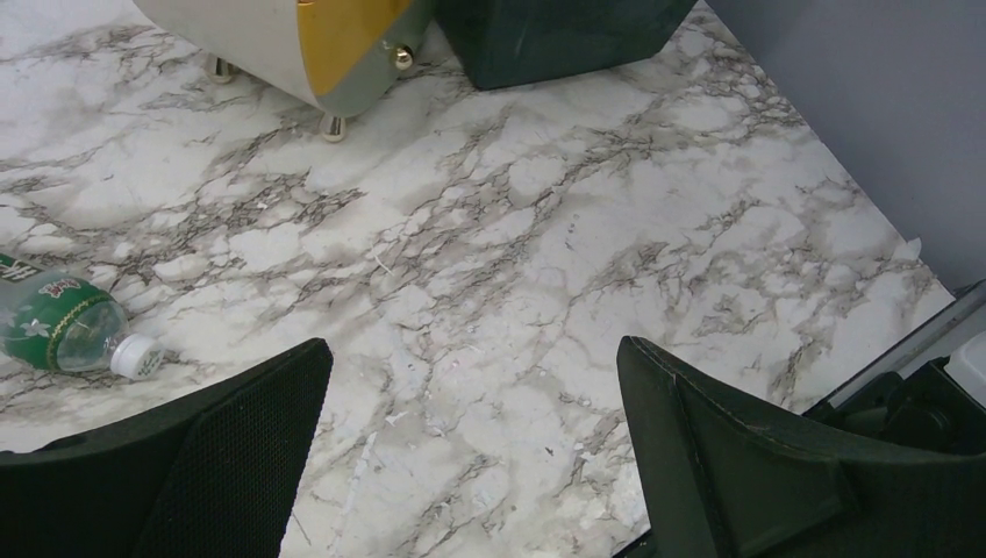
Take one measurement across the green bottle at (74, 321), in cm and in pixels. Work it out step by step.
Physical size ≈ 6.1 cm
Endpoints: (59, 371), (88, 282)
Size in the image = √((88 − 59)² + (371 − 282)²) = 94 px
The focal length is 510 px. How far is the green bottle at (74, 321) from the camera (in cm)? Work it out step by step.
Distance from the camera = focal length × physical size / size in the image = 510 × 6.1 / 94 = 33.1 cm
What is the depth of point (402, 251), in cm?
46.0
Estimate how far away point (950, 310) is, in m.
0.569
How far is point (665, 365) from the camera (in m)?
0.116
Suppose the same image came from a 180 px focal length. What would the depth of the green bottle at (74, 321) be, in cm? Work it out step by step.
Distance from the camera = focal length × physical size / size in the image = 180 × 6.1 / 94 = 11.7 cm
